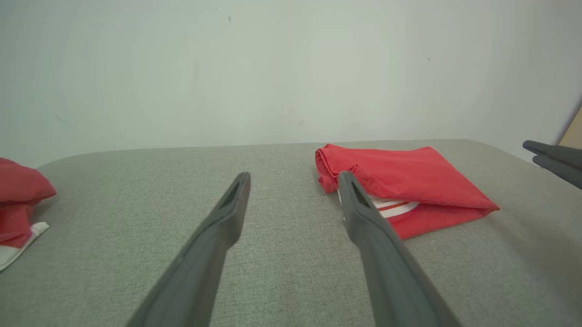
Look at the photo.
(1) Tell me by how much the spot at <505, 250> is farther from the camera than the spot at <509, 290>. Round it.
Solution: 4 cm
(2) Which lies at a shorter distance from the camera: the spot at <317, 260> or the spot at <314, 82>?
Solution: The spot at <317, 260>
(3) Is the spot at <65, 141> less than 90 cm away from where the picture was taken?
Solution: Yes
